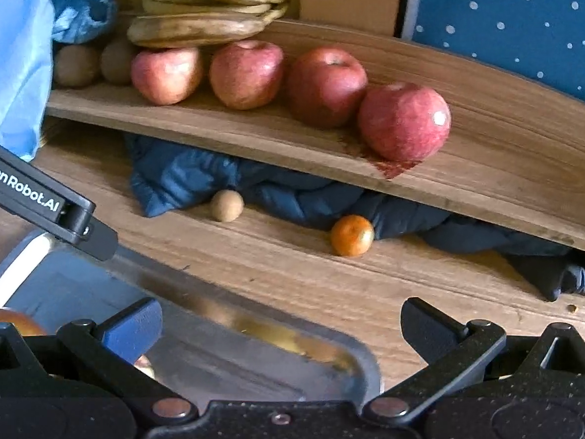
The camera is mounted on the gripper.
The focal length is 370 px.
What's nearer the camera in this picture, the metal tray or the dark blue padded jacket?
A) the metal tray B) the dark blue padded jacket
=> A
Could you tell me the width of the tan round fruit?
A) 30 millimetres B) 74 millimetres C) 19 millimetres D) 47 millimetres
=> A
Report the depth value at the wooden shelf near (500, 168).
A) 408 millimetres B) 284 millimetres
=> B
